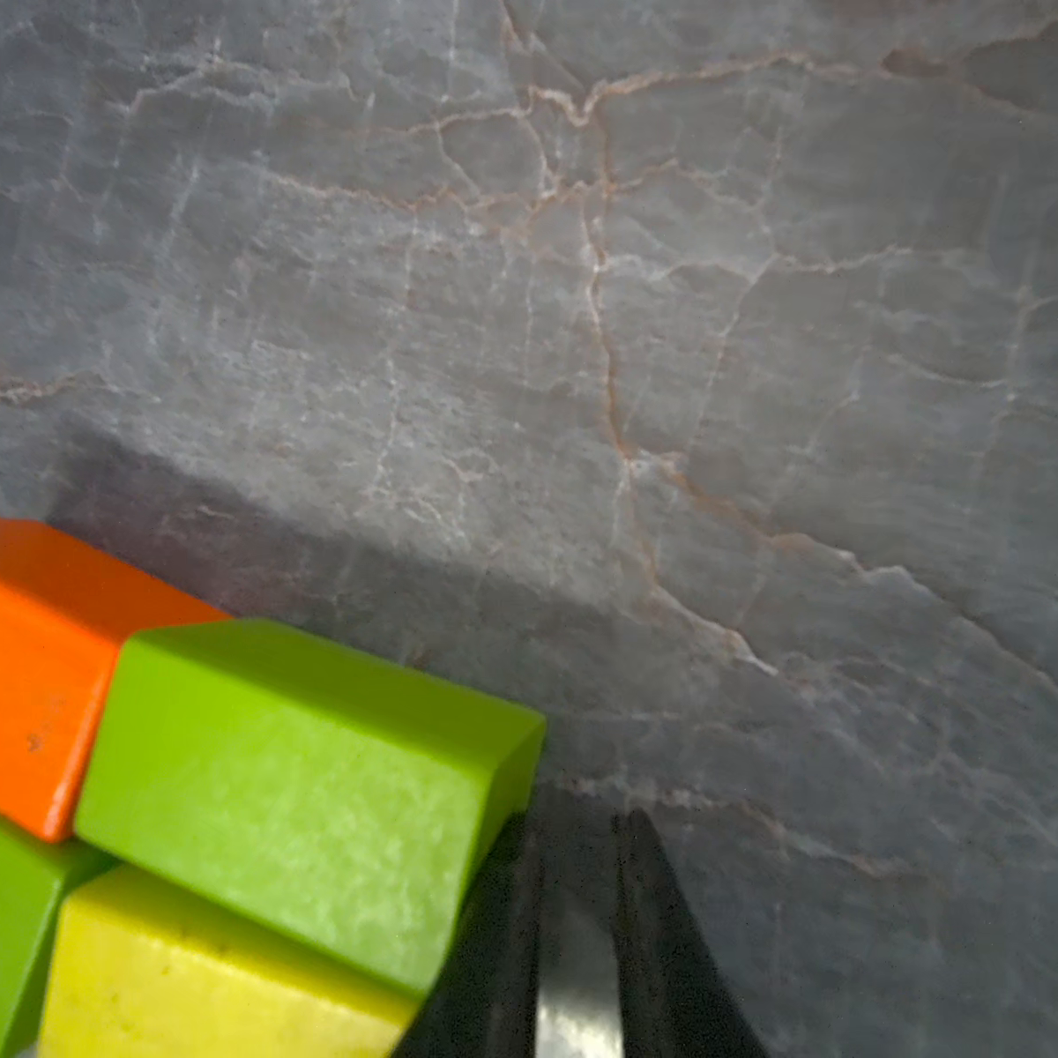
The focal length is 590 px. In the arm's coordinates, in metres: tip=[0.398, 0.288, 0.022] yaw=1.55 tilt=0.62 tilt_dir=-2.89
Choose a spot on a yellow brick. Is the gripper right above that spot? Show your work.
Yellow brick: at (175, 979)
Spot straight below the gripper: (581, 833)
Gap right in the picture ≈ -0.047 m
Gap up in the picture ≈ -0.008 m
Picture right, in the arm's axes = (cos(yaw), sin(yaw)) = (cos(1.55), sin(1.55)) = (0.021, 1.000)
Picture up, in the arm's axes = (-sin(yaw), cos(yaw)) = (-1.000, 0.021)
Move = gap right × picture right + gap up × picture up = -0.047 × (0.021, 1.000) + (-0.008) × (-1.000, 0.021) = (0.007, -0.047) m
New position = tip + move = (0.398, 0.288) + (0.007, -0.047) = (0.405, 0.241) m
Length of the move = √(0.007² + (-0.047)²) = 0.048 m
Lined up (within 0.02 m)? 0.048 ≥ 0.02, so no
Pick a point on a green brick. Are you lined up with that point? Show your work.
Green brick: at (299, 777)
Spot straight below the gripper: (581, 833)
Gap right in the picture ≈ -0.032 m
Gap up in the picture ≈ 0.015 m
Picture right, in the arm's axes = (cos(yaw), sin(yaw)) = (cos(1.55), sin(1.55)) = (0.021, 1.000)
Picture up, in the arm's axes = (-sin(yaw), cos(yaw)) = (-1.000, 0.021)
Move = gap right × picture right + gap up × picture up = -0.032 × (0.021, 1.000) + 0.015 × (-1.000, 0.021) = (-0.016, -0.032) m
New position = tip + move = (0.398, 0.288) + (-0.016, -0.032) = (0.382, 0.256) m
Length of the move = √((-0.016)² + (-0.032)²) = 0.036 m
Lined up (within 0.02 m)? 0.036 ≥ 0.02, so no
